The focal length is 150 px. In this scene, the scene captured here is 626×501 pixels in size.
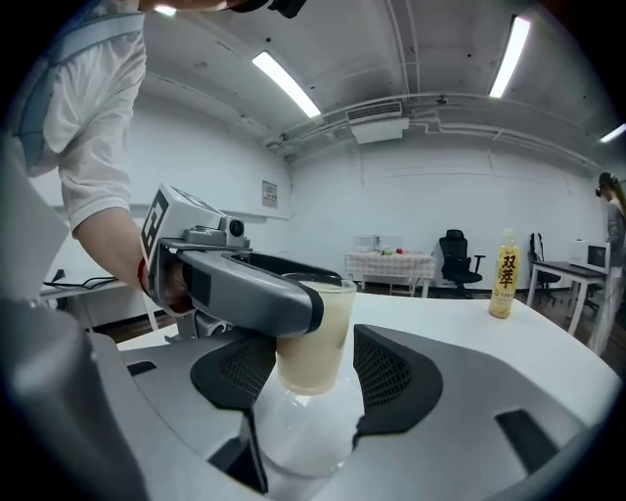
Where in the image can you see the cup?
(316, 337)

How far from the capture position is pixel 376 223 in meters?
2.696

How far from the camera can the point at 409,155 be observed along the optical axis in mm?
2225

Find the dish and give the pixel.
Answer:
(303,434)

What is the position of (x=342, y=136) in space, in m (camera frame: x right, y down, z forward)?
(0.626, -2.449, 2.671)

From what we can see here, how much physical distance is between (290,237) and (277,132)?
2346mm

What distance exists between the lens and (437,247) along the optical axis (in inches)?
86.96

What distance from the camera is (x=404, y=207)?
2.422 meters

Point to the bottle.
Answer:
[504, 274]

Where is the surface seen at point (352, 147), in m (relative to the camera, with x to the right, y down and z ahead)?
(0.827, -2.193, 2.701)

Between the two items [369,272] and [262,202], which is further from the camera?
[262,202]

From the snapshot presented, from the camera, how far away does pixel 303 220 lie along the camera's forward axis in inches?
134.58

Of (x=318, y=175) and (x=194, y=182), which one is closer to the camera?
(x=194, y=182)

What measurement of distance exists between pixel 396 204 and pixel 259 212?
8.678 feet

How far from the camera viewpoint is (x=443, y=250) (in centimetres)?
199.8

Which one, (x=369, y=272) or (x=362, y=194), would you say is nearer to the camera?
(x=369, y=272)

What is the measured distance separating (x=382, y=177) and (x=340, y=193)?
899 millimetres

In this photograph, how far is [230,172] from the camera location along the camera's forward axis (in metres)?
2.158

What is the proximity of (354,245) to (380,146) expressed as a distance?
6.881 ft

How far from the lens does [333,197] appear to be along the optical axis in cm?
302.9
